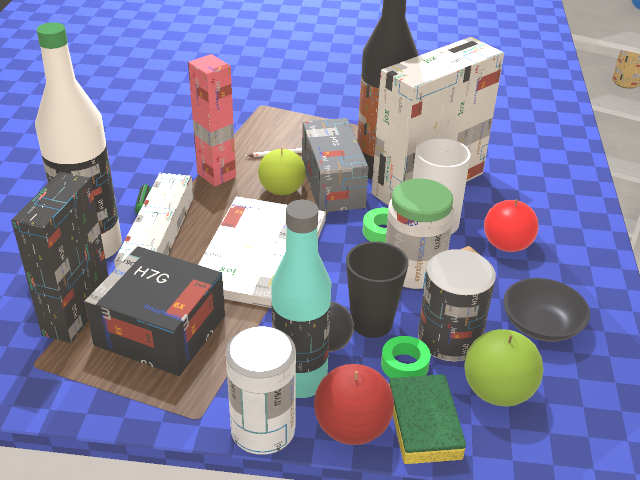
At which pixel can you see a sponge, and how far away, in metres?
[426, 419], 0.833 metres

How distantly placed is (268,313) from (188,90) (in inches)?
22.39

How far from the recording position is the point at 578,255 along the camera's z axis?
108.3 centimetres

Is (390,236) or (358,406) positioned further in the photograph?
(390,236)

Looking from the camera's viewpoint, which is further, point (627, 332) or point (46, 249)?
point (627, 332)

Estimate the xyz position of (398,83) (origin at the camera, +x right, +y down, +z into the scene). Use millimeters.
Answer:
(99, -198, 1041)

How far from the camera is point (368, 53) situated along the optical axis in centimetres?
110.2

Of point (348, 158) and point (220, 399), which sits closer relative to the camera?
point (220, 399)

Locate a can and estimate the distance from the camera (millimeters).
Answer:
(455, 302), 870 millimeters

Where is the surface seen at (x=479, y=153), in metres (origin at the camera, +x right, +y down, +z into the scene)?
(0.232, -0.126, 1.193)

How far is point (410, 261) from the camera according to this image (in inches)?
39.01

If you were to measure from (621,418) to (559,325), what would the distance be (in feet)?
0.458

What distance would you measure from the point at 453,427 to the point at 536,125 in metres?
0.675

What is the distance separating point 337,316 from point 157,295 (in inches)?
7.83

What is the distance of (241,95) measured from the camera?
1.397 m

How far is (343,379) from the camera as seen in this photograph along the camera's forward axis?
809mm

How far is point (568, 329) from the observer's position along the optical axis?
38.01 inches

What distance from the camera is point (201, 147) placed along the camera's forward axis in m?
1.166

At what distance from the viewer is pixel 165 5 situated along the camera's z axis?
1.682m
